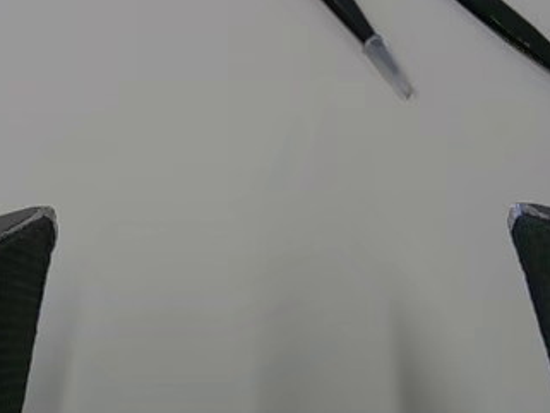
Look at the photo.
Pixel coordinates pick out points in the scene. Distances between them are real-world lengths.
How far off is point (312, 264) from point (398, 347)?
Approximately 28 millimeters
How far off is point (355, 259) from point (254, 410)?
Approximately 46 millimeters
How far off is point (547, 269) from point (254, 400)?
Approximately 76 millimeters
Estimate depth: point (254, 410).
Approximately 148 millimeters
Give me the depth of point (355, 259).
Approximately 172 millimeters
From the camera's viewpoint, is point (432, 71) closer in than point (398, 347)?
No
Let me know the depth of point (547, 269).
Approximately 96 millimeters
What's the depth of point (312, 264) in this frame?
Approximately 171 millimeters
